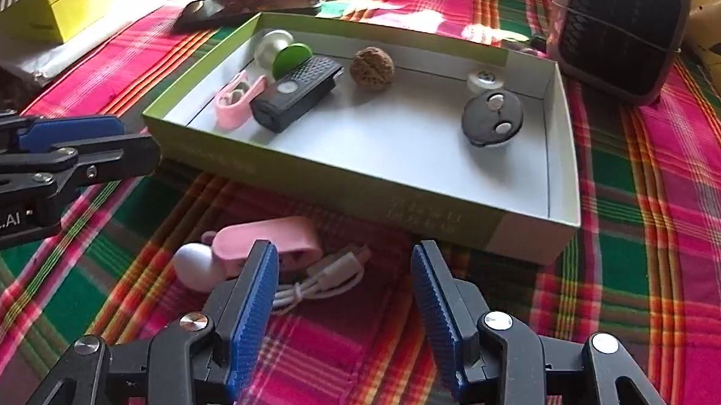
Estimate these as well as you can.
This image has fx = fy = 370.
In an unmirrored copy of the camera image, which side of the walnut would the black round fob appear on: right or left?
Right

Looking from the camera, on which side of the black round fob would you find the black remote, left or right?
Left

